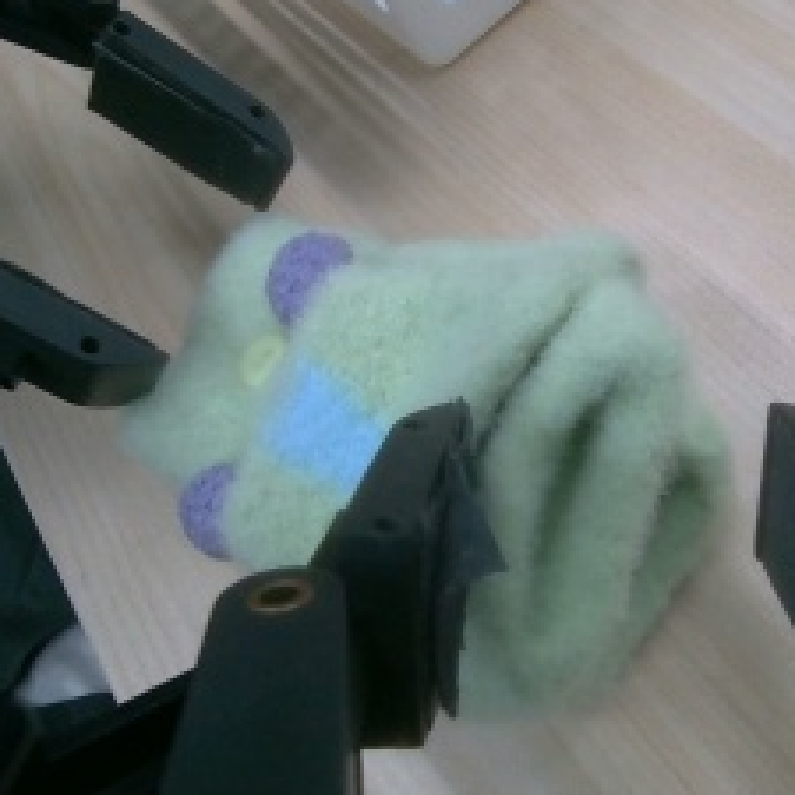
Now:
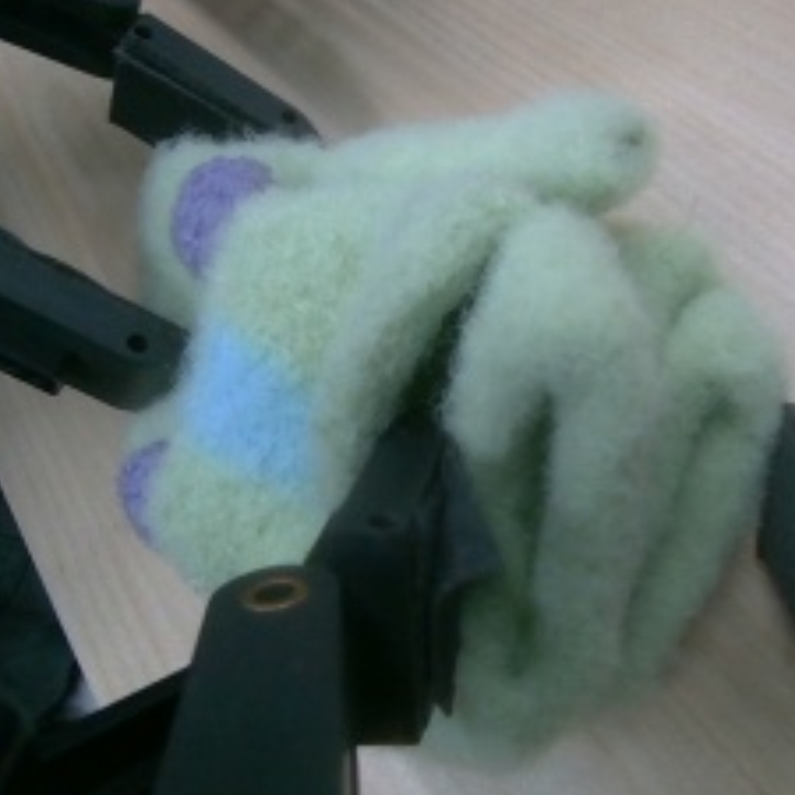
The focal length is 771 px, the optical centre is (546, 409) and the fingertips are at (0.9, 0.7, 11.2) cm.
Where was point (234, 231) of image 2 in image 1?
[326, 291]
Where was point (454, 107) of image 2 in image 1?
[462, 209]
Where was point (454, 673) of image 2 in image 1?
[457, 675]
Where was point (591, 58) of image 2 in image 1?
[580, 185]
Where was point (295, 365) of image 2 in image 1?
[366, 398]
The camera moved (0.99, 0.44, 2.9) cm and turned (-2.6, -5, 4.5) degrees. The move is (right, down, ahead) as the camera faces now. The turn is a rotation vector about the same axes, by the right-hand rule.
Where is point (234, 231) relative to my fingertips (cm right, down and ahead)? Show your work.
Match in image 1: (326, 291)
Lens distortion: small
Corrected for the turn = (326, 291) rotated by (2.6, 5, -4.5) degrees = (386, 273)
Disparity in x = 386 − 234 = 152 px
Pixels from centre = 386 − 546 = -160 px
Depth = (focal length × move right − pixels from centre × move ahead) ÷ disparity = (771 × 0.99 − (-160) × 2.9) ÷ 152 = (763.29 − (-464)) ÷ 152 = 1227.29 ÷ 152 = 8.1 cm
Right of the camera = (x − centre x) × depth ÷ focal length = (234 − 546) × 8.1 ÷ 771 = -3.3 cm
Down from the camera = (y − centre y) × depth ÷ focal length = (231 − 409) × 8.1 ÷ 771 = -1.9 cm
From the fingertips = (right, down, depth) − fingertips = (-3.3, -1.9, 8.1) − (0.9, 0.7, 11.2) = (-4.2, -2.6, -3.1) cm
Would the fingertips close on that exact spot? no
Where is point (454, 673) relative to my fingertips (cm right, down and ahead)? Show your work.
Match in image 1: (457, 675)
Lens distortion: small
Corrected for the turn = (457, 675) rotated by (2.6, 5, -4.5) degrees = (545, 639)
Disparity in x = 545 − 454 = 91 px
Pixels from centre = 545 − 546 = -1 px
Depth = (focal length × move right − pixels from centre × move ahead) ÷ disparity = (771 × 0.99 − (-1) × 2.9) ÷ 91 = (763.29 − (-2.9)) ÷ 91 = 766.19 ÷ 91 = 8.4 cm
Right of the camera = (x − centre x) × depth ÷ focal length = (454 − 546) × 8.4 ÷ 771 = -1.0 cm
Down from the camera = (y − centre y) × depth ÷ focal length = (673 − 409) × 8.4 ÷ 771 = 2.9 cm
From the fingertips = (right, down, depth) − fingertips = (-1.0, 2.9, 8.4) − (0.9, 0.7, 11.2) = (-1.9, 2.2, -2.8) cm
Would the fingertips close on that exact spot? maybe
